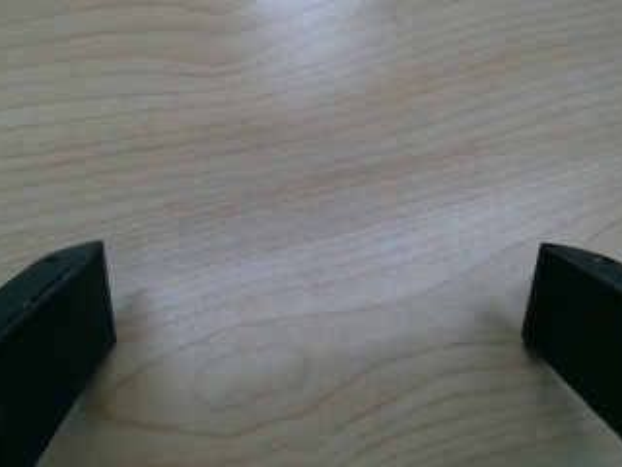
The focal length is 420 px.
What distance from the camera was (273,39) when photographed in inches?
5.39

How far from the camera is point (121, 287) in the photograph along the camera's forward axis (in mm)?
98

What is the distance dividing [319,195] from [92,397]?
7.1 centimetres

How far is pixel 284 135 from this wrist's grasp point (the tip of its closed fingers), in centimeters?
3.7

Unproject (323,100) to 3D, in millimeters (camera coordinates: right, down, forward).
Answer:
(4, -40, 127)

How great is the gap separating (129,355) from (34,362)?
3.3 centimetres

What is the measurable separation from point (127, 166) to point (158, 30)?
5.5 cm

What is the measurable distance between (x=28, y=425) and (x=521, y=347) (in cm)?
9.7

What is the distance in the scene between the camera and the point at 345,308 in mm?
99

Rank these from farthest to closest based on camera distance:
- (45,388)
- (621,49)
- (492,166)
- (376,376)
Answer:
(621,49), (492,166), (376,376), (45,388)

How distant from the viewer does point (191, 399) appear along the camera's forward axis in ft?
0.29

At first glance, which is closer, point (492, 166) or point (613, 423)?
point (613, 423)

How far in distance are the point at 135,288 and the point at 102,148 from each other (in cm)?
4.4

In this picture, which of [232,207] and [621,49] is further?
[621,49]

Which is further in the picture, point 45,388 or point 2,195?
point 2,195

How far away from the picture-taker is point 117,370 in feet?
0.29

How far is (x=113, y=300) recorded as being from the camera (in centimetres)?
9.5

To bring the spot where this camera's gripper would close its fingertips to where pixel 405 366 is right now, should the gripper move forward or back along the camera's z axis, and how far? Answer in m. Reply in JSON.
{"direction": "back", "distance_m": 0.019}

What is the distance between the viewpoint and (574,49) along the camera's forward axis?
0.468 feet

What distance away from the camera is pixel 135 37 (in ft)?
0.44

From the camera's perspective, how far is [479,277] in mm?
105

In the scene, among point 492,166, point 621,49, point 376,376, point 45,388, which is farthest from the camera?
point 621,49

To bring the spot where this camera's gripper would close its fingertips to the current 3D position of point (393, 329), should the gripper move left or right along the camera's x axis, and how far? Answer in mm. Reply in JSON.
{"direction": "right", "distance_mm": 18}

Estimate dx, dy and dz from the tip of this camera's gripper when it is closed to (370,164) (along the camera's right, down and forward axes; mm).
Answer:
(15, -26, 4)

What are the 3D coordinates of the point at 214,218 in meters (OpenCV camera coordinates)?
(-0.025, -0.004, 0.107)

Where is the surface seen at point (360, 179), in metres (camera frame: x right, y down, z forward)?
(0.013, -0.014, 0.115)

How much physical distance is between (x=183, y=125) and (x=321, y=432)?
3.48 inches
